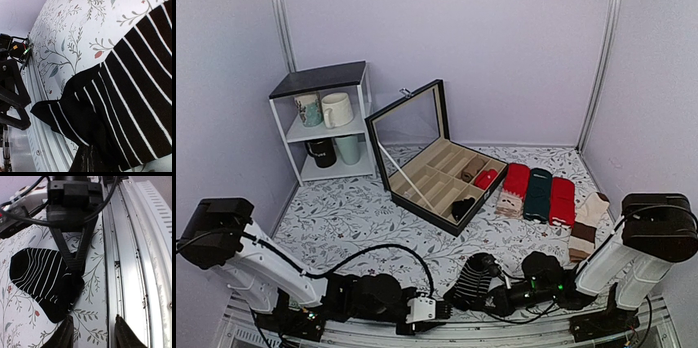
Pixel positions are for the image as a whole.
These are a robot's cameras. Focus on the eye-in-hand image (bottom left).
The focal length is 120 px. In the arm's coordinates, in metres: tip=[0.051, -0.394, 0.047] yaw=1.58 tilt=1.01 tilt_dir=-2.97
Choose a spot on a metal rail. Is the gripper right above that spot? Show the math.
Metal rail: pixel (141, 265)
Where the gripper would land: (103, 323)
Error right in the image ≈ 0.053 m
Error up in the image ≈ 0.069 m
Image right, in the arm's axes = (cos(yaw), sin(yaw)) = (cos(1.58), sin(1.58)) = (-0.009, 1.000)
Image up, in the arm's axes = (-sin(yaw), cos(yaw)) = (-1.000, -0.009)
Move = error right × image right + error up × image up = 0.053 × (-0.009, 1.000) + 0.069 × (-1.000, -0.009) = (-0.069, 0.052) m
Target = tip + move = (0.051, -0.394) + (-0.069, 0.052) = (-0.018, -0.342) m
Length of the move = √((-0.069)² + 0.052²) = 0.086 m
Lined up (within 0.02 m)? 0.086 ≥ 0.02, so no
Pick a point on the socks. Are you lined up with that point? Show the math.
Socks: pixel (39, 278)
Where the gripper would land: (103, 323)
Error right in the image ≈ -0.100 m
Error up in the image ≈ 0.066 m
Image right, in the arm's axes = (cos(yaw), sin(yaw)) = (cos(1.58), sin(1.58)) = (-0.009, 1.000)
Image up, in the arm's axes = (-sin(yaw), cos(yaw)) = (-1.000, -0.009)
Move = error right × image right + error up × image up = -0.100 × (-0.009, 1.000) + 0.066 × (-1.000, -0.009) = (-0.065, -0.101) m
Target = tip + move = (0.051, -0.394) + (-0.065, -0.101) = (-0.014, -0.495) m
Length of the move = √((-0.065)² + (-0.101)²) = 0.120 m
Lined up (within 0.02 m)? 0.120 ≥ 0.02, so no
